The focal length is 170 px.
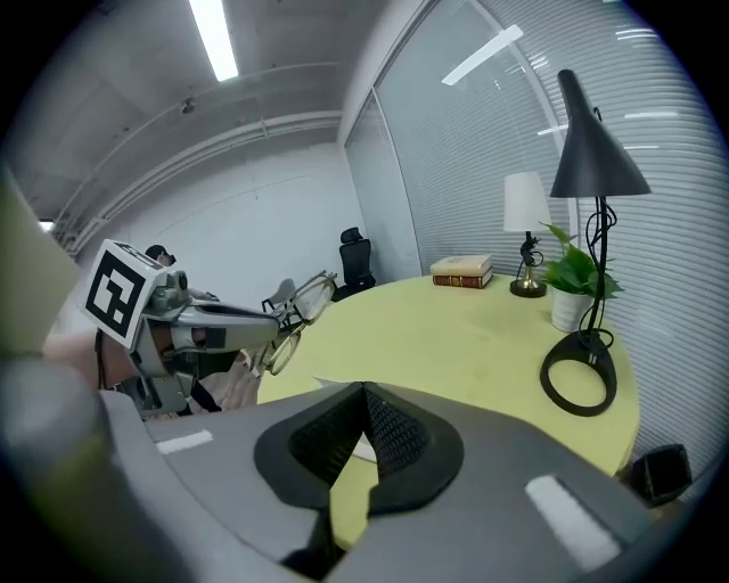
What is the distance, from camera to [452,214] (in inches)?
36.46

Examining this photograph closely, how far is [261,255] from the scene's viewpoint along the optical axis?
215.5cm

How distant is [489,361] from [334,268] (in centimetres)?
235.0

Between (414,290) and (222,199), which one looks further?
(222,199)

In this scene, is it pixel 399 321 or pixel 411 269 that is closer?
pixel 399 321

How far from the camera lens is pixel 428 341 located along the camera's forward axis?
1.289ft

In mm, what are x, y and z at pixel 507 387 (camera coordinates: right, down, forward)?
(232, 154, 210)

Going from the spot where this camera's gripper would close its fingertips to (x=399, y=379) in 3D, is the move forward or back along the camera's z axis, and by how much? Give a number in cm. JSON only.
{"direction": "forward", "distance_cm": 19.7}

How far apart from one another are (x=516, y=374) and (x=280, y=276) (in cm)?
254.5

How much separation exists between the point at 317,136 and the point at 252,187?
124.4 centimetres

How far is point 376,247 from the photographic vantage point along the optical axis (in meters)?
2.24

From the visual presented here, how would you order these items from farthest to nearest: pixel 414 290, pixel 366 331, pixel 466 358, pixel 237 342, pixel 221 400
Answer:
pixel 221 400 → pixel 414 290 → pixel 366 331 → pixel 466 358 → pixel 237 342

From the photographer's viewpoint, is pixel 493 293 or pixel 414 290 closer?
pixel 493 293

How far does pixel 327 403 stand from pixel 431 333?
39.1cm

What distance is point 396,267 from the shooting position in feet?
6.08

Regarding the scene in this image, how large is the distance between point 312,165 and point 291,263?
1.47 metres

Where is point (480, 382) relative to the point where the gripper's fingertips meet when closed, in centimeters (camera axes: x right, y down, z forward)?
(20.5, 10.0, 13.5)

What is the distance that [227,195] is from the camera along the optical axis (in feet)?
6.05

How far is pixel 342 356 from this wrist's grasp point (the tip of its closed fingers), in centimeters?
33.3

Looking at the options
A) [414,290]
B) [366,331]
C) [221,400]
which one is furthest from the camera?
[221,400]

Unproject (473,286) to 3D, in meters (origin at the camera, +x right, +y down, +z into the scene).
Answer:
(0.417, -0.026, 0.595)

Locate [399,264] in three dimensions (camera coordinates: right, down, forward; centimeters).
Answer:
(36.9, -30.1, 179.2)

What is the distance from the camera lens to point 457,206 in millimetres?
872

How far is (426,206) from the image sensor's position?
1113 mm

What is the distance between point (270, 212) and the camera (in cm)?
207.9

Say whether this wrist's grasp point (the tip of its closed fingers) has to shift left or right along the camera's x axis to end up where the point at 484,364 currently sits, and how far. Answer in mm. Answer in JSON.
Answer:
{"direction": "right", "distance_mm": 234}

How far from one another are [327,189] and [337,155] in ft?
1.93
